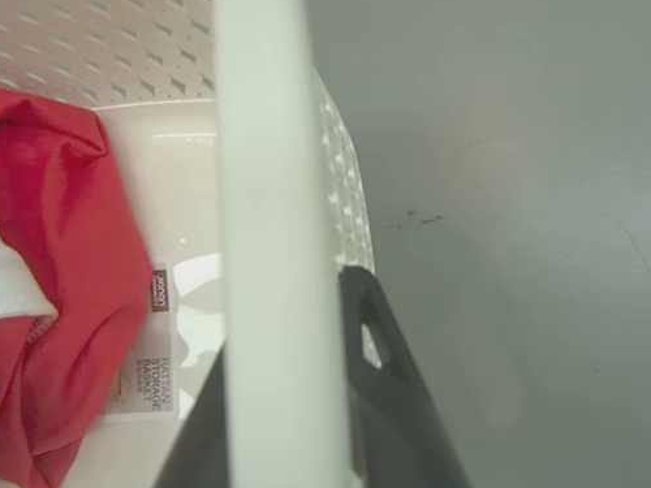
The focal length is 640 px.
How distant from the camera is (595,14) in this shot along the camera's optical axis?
0.346m

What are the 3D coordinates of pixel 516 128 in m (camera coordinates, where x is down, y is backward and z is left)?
(-0.066, -0.362, -0.108)

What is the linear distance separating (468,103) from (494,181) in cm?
5.0

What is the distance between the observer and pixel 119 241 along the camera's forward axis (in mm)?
234

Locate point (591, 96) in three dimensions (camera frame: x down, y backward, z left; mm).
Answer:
(-80, -346, -144)

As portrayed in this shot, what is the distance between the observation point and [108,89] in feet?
0.758

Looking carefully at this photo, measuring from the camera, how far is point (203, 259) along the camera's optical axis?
0.795 ft

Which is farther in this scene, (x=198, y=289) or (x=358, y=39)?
(x=358, y=39)

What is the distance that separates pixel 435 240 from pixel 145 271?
186 millimetres

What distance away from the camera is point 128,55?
0.211 meters

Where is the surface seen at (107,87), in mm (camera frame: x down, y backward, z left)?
(-56, -231, 77)

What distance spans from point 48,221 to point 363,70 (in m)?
0.243

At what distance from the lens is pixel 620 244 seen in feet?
1.081

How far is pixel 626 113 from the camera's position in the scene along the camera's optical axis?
1.107 feet

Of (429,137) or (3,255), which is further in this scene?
(429,137)

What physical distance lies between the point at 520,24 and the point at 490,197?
0.328 ft

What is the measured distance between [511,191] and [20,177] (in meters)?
0.248

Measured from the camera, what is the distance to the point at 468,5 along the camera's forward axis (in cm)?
38.1

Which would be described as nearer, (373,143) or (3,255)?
(3,255)

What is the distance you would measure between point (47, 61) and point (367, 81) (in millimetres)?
229

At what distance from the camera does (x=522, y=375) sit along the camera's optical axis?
0.344 m
